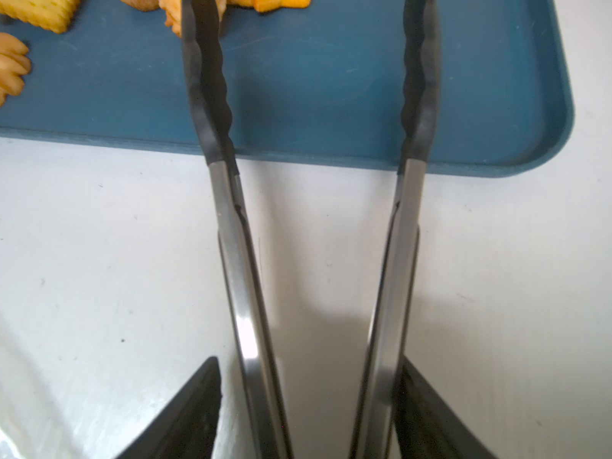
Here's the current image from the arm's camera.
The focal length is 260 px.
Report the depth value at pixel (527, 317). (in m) About 0.110 m
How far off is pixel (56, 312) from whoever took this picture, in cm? About 11.4 cm
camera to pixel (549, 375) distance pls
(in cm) About 10.4 cm
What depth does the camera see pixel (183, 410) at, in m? About 0.069 m
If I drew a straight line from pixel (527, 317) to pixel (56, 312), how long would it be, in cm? About 20.5 cm
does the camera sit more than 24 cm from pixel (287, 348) No
